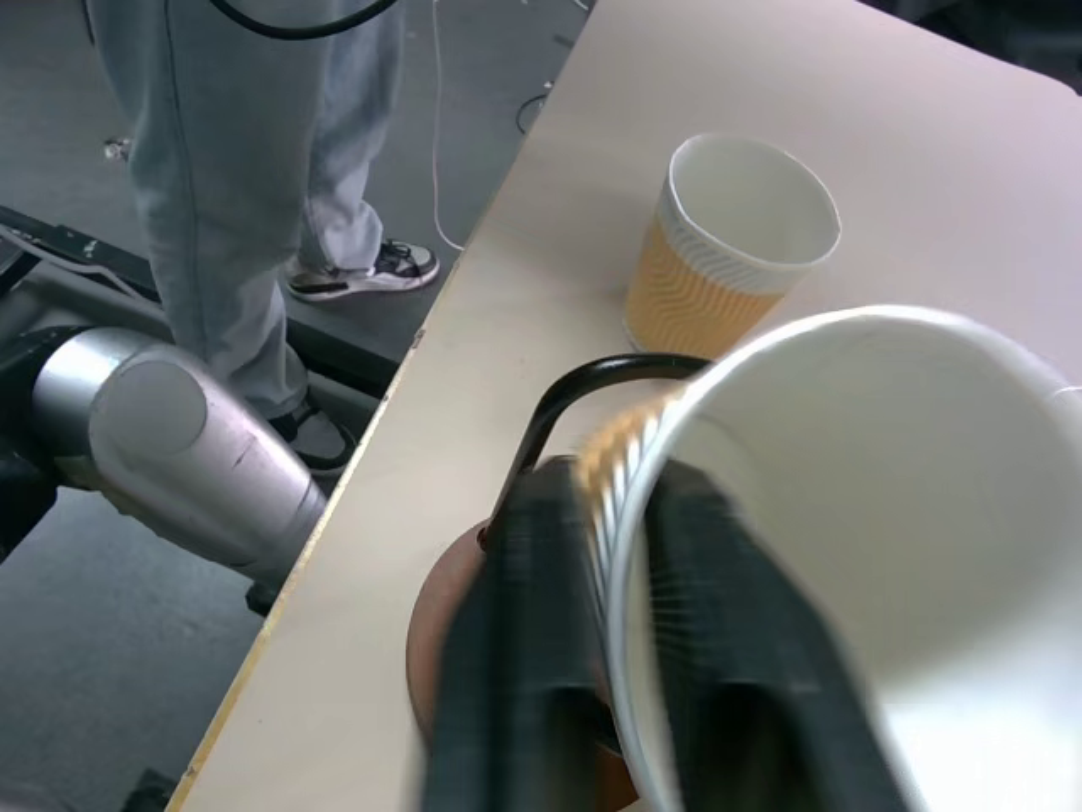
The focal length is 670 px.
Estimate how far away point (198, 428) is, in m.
0.363
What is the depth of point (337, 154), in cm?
85.6
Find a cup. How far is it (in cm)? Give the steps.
Pixel: (746, 224)
Opposite edges: (650, 230), (802, 277)
Size in pixels = √((802 − 650)² + (277 − 230)²) = 159 px
Physical size ≈ 6.1 cm
Distance = focal length × physical size ÷ size in pixels = 670 × 6.1 ÷ 159 = 25.7 cm
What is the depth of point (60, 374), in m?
0.320
